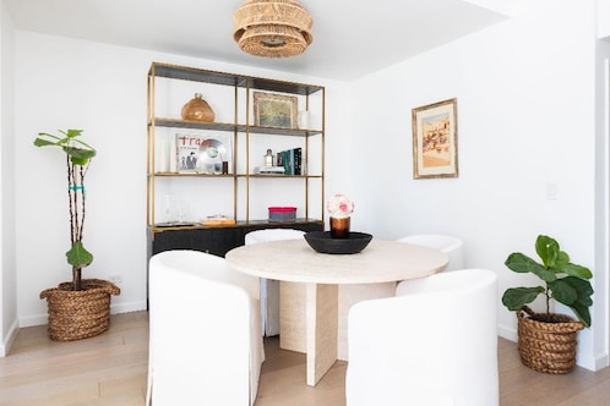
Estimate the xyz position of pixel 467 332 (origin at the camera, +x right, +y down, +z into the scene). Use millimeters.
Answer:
(605, 481, 1547)

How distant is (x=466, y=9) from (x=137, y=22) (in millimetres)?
2379

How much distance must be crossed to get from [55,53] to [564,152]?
3.89 metres

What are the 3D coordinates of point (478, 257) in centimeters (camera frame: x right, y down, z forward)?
(137, 43, 328)

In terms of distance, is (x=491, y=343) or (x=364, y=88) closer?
(x=491, y=343)

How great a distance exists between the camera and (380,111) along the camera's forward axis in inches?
169

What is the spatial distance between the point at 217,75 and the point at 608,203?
10.3 ft

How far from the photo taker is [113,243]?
364 centimetres

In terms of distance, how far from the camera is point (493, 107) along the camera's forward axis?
3.12m

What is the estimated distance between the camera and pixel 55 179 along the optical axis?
3432 millimetres

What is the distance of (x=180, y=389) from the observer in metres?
1.98

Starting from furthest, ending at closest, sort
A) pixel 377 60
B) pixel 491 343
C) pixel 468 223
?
pixel 377 60
pixel 468 223
pixel 491 343

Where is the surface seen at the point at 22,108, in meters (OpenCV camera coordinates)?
(-2.23, -0.75, 3.31)

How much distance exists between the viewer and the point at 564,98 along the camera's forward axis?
2655 mm

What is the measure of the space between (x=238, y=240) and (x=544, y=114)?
2.57 meters

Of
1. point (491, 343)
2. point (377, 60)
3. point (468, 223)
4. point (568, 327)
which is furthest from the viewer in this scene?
point (377, 60)

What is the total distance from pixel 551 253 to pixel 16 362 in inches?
133

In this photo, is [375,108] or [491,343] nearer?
[491,343]

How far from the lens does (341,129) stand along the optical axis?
4.73 meters

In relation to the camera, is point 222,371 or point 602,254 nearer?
point 222,371

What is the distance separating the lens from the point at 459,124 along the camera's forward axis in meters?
3.39

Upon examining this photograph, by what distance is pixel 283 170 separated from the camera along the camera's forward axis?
414 cm

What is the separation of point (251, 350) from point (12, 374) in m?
1.55
